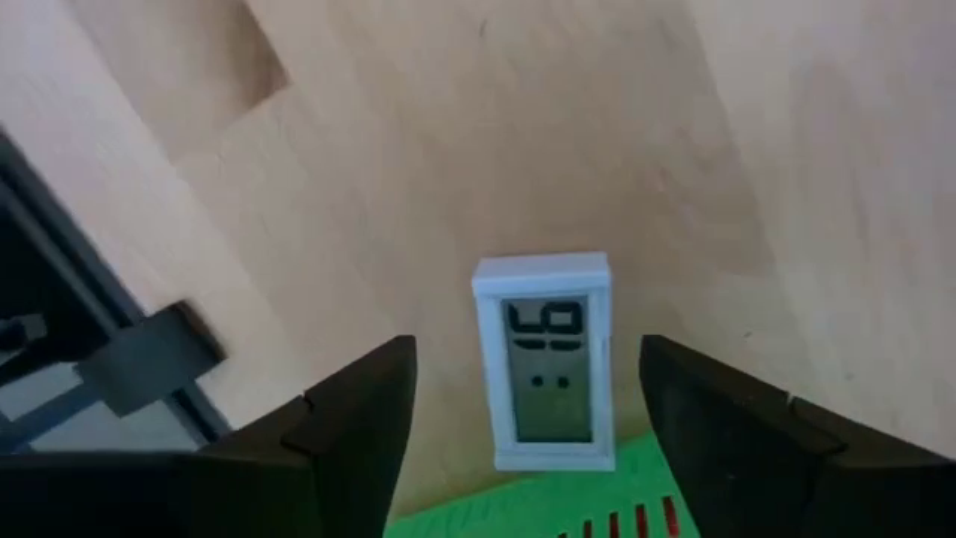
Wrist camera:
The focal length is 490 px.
(1) Output the position of the little white clock minus the position of the fingertips, along camera axes x forward, y right, z up, in cm.
Solution: (1.8, 0.6, 1.2)
